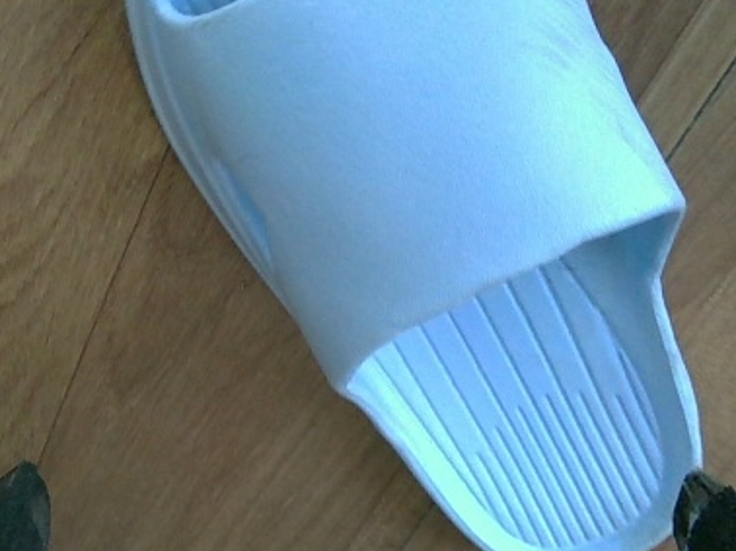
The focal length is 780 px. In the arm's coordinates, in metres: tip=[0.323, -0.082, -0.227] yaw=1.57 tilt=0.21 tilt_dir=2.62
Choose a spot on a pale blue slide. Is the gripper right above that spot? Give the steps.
Pale blue slide: at (405, 104)
Going straight down, the gripper lands at: (286, 305)
Error right in the image ≈ 0.019 m
Error up in the image ≈ 0.046 m
Image right, in the arm's axes = (cos(yaw), sin(yaw)) = (cos(1.57), sin(1.57)) = (0.001, 1.000)
Image up, in the arm's axes = (-sin(yaw), cos(yaw)) = (-1.000, 0.001)
Move = error right × image right + error up × image up = 0.019 × (0.001, 1.000) + 0.046 × (-1.000, 0.001) = (-0.046, 0.019) m
Target = tip + move = (0.323, -0.082) + (-0.046, 0.019) = (0.277, -0.063) m
Distance to move = √((-0.046)² + 0.019²) = 0.050 m
Lined up (within 0.02 m)? 0.050 ≥ 0.02, so no
